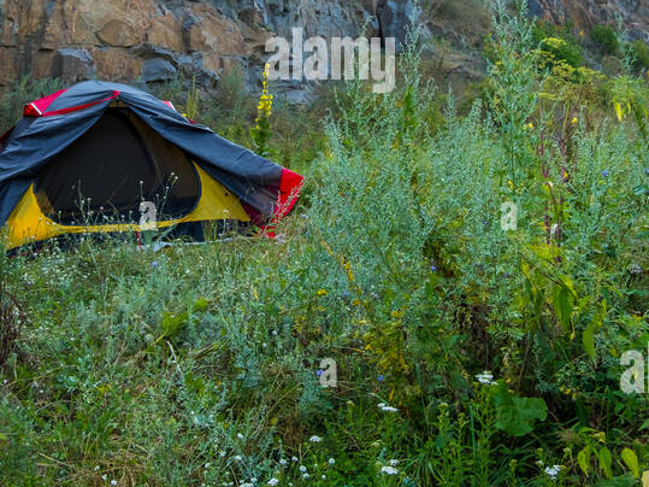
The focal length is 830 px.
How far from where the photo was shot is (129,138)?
800 centimetres

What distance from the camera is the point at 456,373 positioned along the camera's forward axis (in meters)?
2.98

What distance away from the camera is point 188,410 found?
2.96 metres

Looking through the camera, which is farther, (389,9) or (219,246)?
(389,9)

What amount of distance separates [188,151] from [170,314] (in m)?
4.28

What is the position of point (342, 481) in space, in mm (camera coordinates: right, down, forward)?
(60, 750, 2815)

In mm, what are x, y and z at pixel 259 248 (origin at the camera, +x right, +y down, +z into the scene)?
(-455, 21, 5893)

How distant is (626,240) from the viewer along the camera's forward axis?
3107mm

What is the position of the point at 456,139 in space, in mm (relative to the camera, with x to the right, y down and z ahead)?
(651, -516, 4023)

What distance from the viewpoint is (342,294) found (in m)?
3.59

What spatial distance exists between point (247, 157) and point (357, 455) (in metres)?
5.60

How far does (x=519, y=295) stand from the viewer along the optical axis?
2.86 metres

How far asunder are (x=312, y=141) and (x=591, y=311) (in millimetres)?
9284

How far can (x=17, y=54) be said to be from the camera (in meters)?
11.9

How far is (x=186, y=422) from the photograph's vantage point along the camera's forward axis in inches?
124

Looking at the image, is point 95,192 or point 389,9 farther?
point 389,9

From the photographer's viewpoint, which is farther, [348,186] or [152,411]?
[348,186]

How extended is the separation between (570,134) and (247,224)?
3.91 metres

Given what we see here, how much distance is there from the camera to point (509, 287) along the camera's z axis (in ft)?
9.47

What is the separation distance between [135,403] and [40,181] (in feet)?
16.5

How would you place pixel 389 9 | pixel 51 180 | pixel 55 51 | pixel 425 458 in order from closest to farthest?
pixel 425 458 → pixel 51 180 → pixel 55 51 → pixel 389 9

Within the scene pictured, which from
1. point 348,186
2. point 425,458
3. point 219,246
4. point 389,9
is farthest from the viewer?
point 389,9

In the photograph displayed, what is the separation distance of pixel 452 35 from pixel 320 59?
4.66 meters
